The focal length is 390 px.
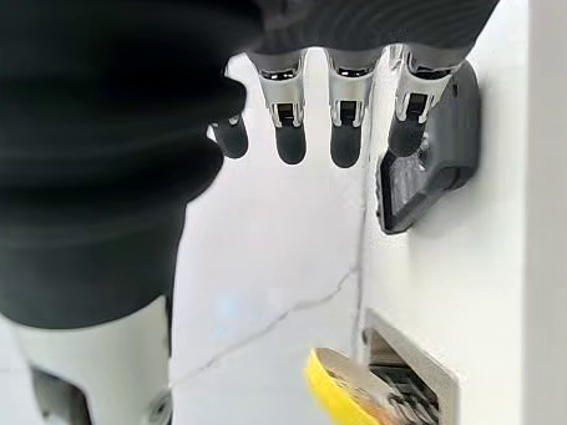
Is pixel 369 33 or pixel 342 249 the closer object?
pixel 369 33

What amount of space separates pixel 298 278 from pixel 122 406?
66.6 centimetres

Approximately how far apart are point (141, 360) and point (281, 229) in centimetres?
67.0

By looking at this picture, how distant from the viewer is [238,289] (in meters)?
0.735

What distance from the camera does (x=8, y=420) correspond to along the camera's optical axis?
716 millimetres

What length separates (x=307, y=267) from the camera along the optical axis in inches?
28.85

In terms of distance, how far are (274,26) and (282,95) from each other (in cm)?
8.0

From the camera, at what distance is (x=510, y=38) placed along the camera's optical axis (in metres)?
0.227

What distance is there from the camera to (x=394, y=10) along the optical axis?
0.071m

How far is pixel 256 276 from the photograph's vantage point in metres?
0.736

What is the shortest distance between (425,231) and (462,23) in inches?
11.95

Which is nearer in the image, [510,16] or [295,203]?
[510,16]

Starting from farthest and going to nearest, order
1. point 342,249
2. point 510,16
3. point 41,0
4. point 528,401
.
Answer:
point 342,249 → point 510,16 → point 528,401 → point 41,0

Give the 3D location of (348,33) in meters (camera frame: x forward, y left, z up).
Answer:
(0.077, -0.013, 0.036)

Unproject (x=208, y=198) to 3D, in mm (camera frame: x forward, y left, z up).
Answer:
(752, 142, 25)

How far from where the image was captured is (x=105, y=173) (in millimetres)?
51

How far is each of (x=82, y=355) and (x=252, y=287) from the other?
0.680 metres

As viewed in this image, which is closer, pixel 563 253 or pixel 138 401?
pixel 138 401

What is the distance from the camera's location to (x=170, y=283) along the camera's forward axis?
7.3cm

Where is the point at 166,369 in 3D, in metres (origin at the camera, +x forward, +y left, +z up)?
(0.079, 0.023, -0.031)

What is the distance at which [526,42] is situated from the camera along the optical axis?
20.4 centimetres

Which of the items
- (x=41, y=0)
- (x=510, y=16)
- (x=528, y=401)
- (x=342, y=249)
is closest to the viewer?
(x=41, y=0)

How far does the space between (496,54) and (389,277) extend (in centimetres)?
31.4
